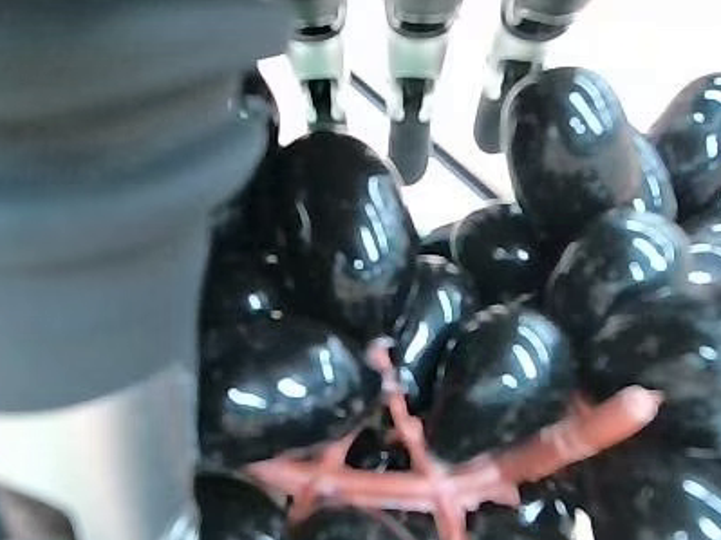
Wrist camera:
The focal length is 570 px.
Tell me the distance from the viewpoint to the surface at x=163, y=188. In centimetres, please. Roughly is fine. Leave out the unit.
6

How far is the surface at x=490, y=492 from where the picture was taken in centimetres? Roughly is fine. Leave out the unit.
9

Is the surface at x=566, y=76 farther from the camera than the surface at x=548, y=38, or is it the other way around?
surface at x=548, y=38

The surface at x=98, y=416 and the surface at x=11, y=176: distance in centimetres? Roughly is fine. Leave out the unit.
3

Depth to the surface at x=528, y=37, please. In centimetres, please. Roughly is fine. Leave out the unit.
12

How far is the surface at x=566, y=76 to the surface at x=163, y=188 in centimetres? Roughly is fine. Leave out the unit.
8

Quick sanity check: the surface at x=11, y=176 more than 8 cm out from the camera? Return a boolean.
false

